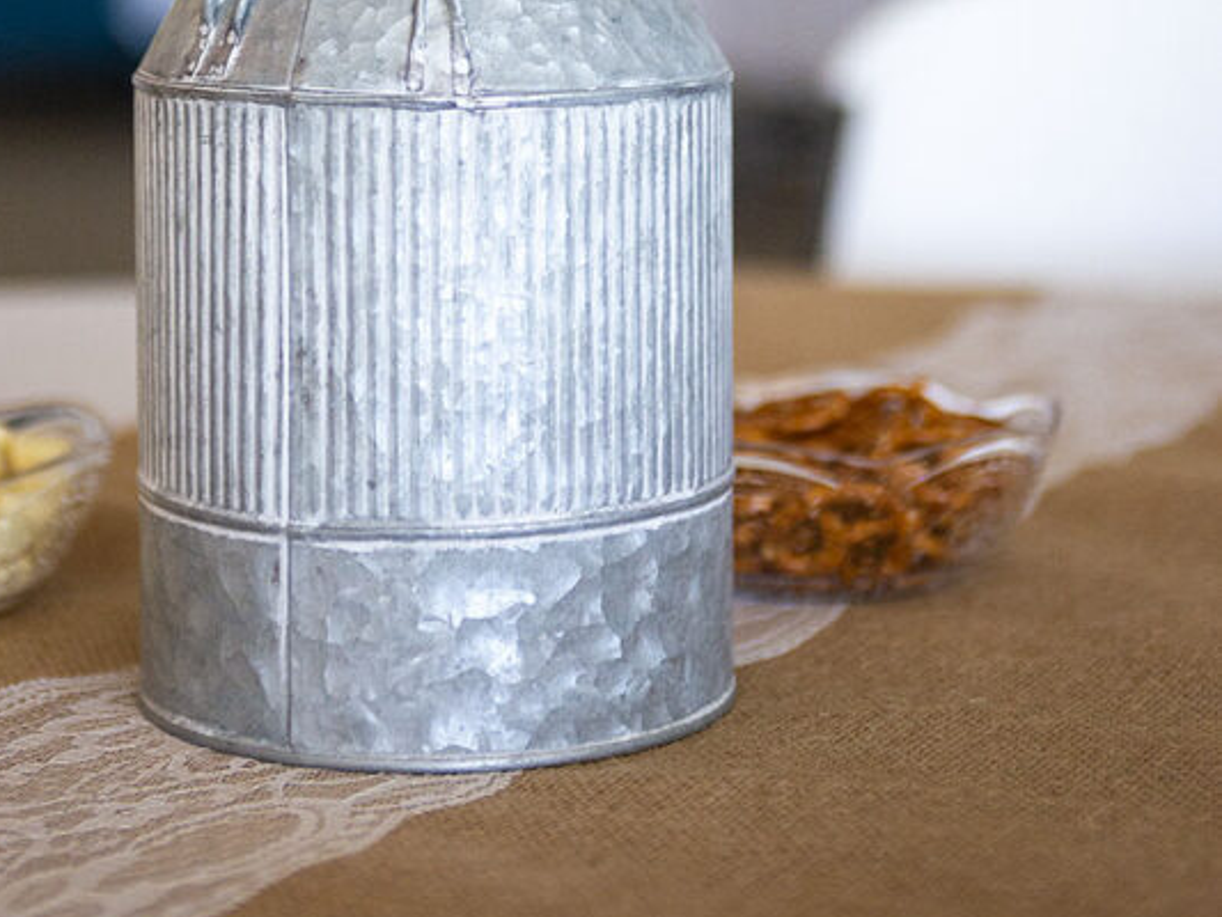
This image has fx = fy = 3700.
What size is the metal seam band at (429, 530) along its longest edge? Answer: ~14.7 cm
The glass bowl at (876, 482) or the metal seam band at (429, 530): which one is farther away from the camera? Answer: The glass bowl
